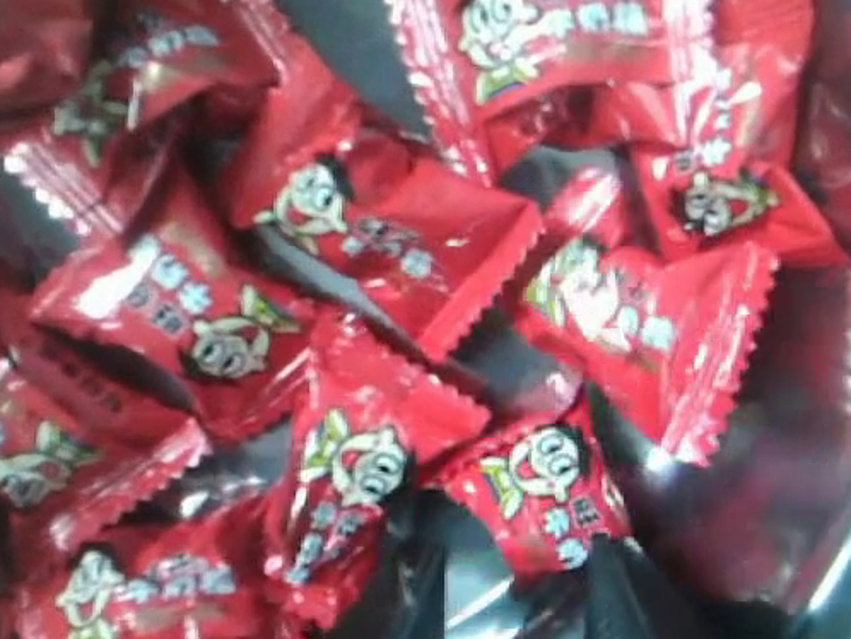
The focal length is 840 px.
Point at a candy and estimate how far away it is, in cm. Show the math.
Position in the image: (164, 294)
Opposite edges: (106, 242), (277, 419)
Apparent size = √((277 − 106)² + (419 − 242)²) = 246 px
True size ≈ 3.3 cm
Distance from the camera = focal length × true size ÷ apparent size = 840 × 3.3 ÷ 246 = 11.3 cm
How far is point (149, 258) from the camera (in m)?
0.114
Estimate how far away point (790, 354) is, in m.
0.118
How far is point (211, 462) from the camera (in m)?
0.130
